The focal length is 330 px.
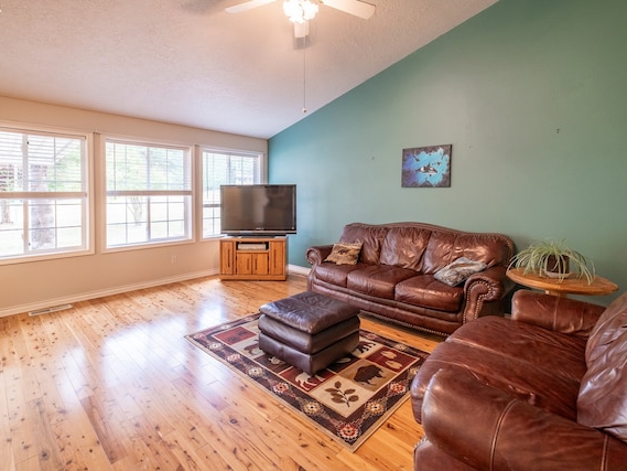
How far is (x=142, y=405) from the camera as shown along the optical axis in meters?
2.09

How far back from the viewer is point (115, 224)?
4429 mm

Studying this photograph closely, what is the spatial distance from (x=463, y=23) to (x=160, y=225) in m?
4.70

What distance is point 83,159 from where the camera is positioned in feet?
13.3

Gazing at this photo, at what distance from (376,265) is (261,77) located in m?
2.66

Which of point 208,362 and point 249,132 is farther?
point 249,132

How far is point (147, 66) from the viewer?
129 inches

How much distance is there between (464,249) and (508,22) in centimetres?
235

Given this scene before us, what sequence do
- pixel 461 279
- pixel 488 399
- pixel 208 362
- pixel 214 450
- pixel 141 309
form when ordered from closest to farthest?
pixel 488 399
pixel 214 450
pixel 208 362
pixel 461 279
pixel 141 309

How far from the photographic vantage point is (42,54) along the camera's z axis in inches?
112

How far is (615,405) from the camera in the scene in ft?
3.43

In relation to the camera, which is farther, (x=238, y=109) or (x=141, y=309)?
(x=238, y=109)

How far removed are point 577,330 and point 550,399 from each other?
90cm

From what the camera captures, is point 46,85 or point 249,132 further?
point 249,132

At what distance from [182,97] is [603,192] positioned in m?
4.53

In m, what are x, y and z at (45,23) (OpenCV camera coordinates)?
(-2.11, -1.66, 2.52)

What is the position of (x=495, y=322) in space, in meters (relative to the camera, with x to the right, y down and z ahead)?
(1.20, 0.58, 2.22)

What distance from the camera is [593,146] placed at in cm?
305

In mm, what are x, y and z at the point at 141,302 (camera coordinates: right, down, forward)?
(-2144, 836, 4033)

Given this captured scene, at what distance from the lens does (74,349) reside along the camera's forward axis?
2810mm

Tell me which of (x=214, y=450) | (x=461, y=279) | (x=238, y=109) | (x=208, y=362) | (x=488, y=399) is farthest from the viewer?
(x=238, y=109)

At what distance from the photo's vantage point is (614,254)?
300cm

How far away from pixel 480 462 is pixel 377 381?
4.70 feet
